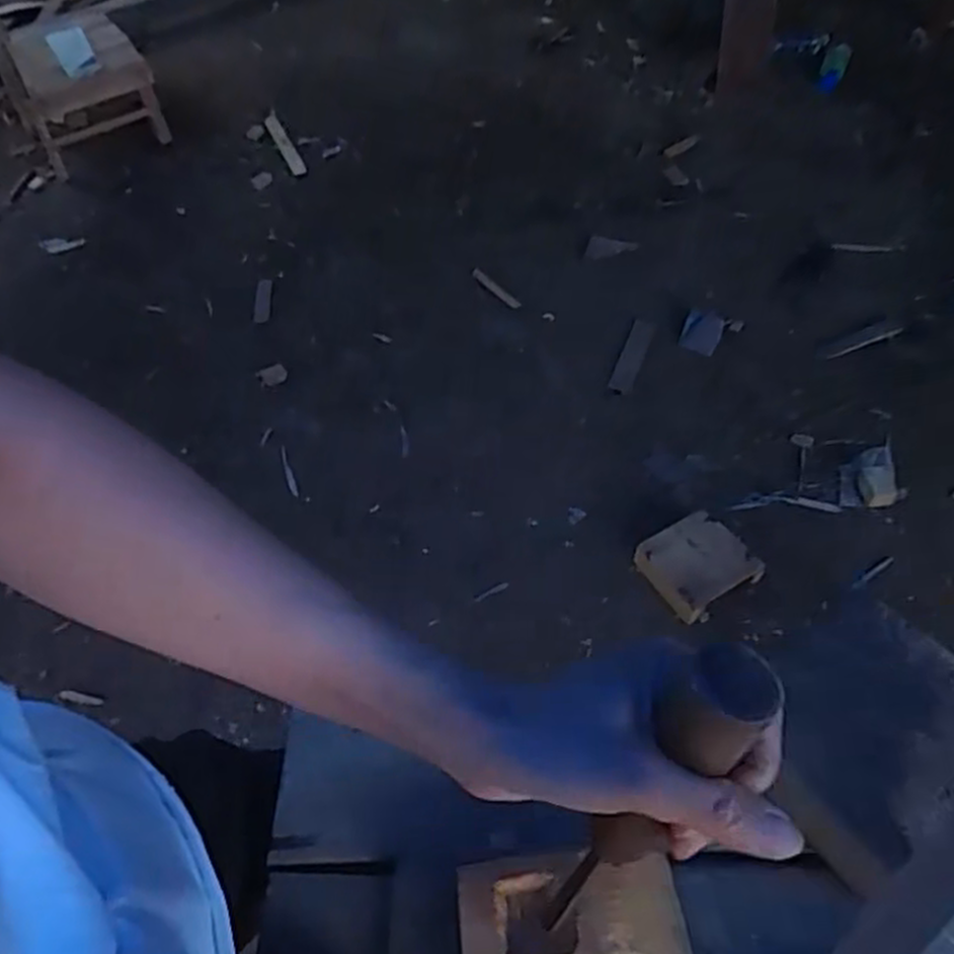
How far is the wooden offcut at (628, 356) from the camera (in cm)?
168.4
